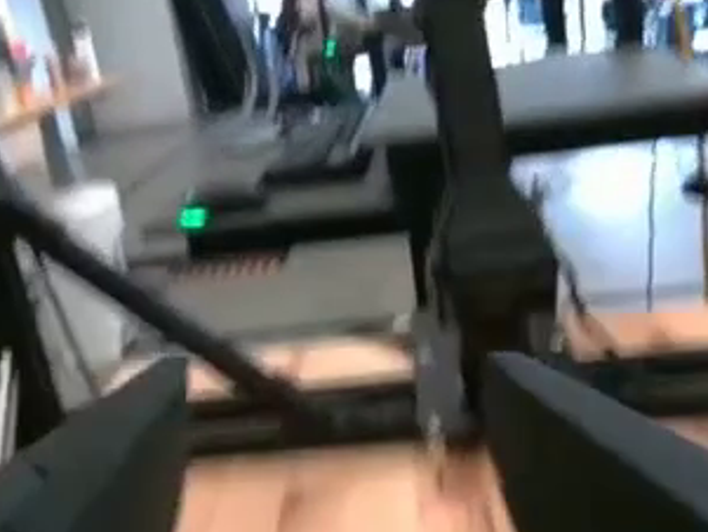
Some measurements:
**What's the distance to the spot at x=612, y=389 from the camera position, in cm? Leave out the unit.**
58.1

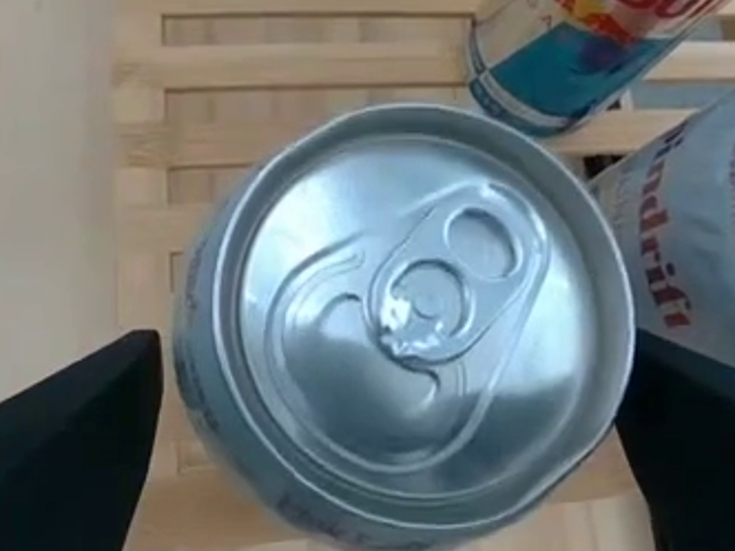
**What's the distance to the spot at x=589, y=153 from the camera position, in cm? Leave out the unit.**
24.6

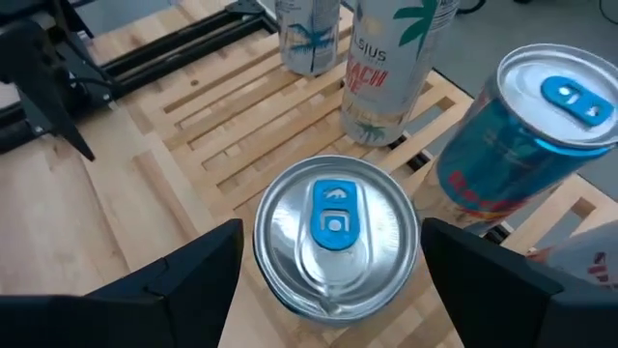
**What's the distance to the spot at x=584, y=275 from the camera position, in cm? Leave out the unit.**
13.9

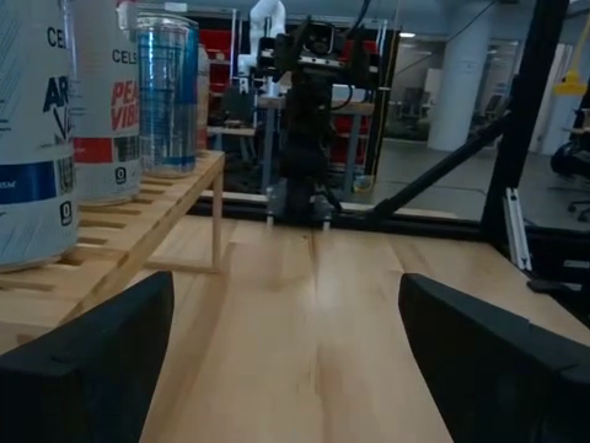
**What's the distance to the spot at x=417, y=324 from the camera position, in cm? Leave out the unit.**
10.1

